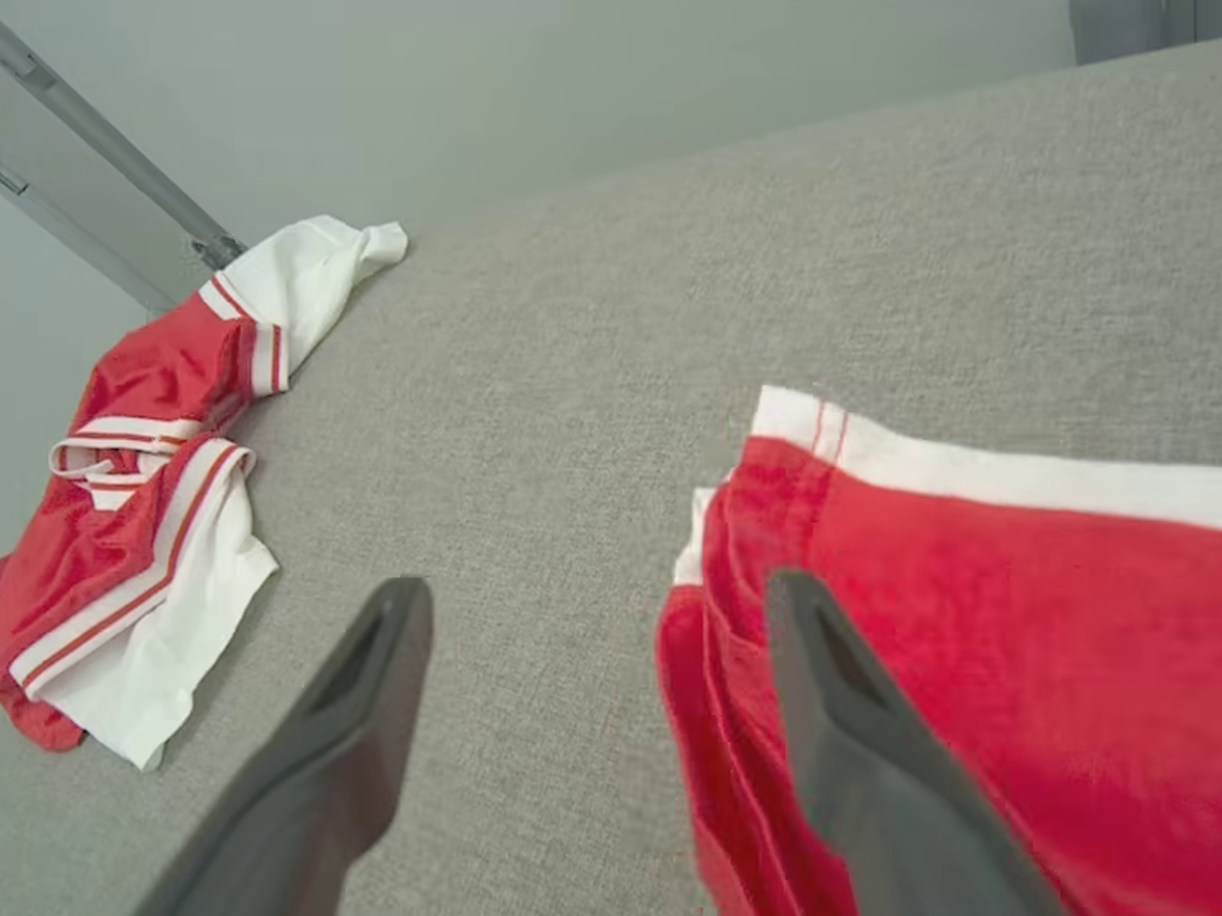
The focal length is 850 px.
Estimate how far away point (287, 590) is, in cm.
33.8
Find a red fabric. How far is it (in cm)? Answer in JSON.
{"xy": [172, 375], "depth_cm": 44.5}
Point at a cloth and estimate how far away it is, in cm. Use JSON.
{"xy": [133, 573], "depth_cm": 36.5}
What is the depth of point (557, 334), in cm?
33.1
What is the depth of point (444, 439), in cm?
33.3
